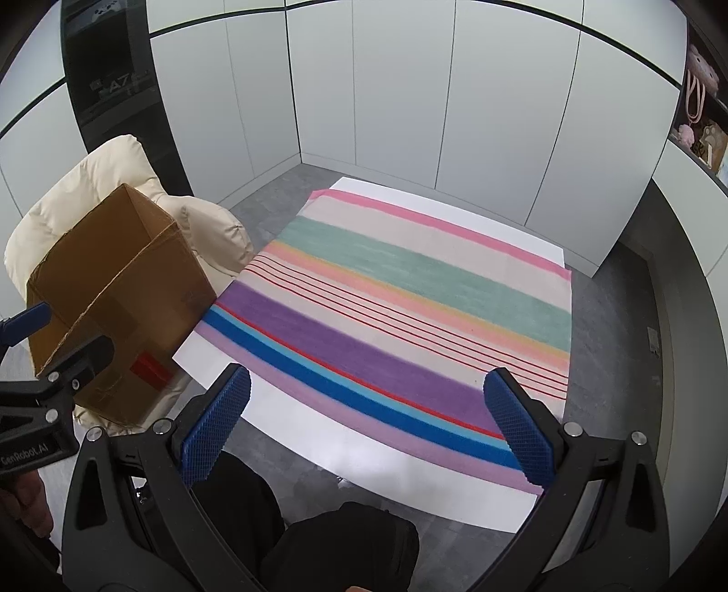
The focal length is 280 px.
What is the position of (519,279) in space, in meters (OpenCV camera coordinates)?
(0.272, -0.013, 0.441)

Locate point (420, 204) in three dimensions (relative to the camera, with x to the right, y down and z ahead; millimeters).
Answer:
(118, -175, 571)

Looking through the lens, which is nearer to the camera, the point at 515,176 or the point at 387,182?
the point at 515,176

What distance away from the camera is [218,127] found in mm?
1040

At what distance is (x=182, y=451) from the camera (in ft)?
0.181

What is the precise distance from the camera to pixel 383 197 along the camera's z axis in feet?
1.928

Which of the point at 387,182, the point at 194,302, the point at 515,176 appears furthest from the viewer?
the point at 387,182

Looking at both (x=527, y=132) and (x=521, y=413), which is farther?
(x=527, y=132)

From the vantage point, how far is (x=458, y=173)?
1152 millimetres

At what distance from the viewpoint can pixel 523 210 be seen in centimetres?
107.4

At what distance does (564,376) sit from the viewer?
0.324 meters

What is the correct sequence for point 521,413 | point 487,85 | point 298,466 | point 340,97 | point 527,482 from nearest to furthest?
point 521,413 < point 527,482 < point 298,466 < point 487,85 < point 340,97

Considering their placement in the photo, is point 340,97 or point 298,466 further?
point 340,97

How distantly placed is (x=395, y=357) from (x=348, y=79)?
1314 mm

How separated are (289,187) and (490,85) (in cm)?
115.3

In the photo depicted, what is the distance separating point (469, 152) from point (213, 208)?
1034 mm

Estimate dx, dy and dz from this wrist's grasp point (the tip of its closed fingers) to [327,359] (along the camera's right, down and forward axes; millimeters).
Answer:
(-50, 59, 229)

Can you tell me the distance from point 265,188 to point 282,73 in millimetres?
687

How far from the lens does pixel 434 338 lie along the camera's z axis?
1.234 ft

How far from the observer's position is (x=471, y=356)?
0.357 m

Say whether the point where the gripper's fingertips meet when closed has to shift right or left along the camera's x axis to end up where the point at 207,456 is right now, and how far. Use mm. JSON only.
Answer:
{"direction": "left", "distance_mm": 51}

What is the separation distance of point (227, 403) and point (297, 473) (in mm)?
721

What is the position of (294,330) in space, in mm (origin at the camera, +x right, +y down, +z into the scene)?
(-100, 62, 385)

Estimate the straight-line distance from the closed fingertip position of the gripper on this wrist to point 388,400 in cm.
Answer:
22.1

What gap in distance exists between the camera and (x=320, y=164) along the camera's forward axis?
1.589 m

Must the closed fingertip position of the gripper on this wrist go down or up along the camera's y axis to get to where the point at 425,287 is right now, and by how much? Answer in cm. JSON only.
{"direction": "up", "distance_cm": 3.6}

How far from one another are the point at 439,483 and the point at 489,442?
0.079 metres
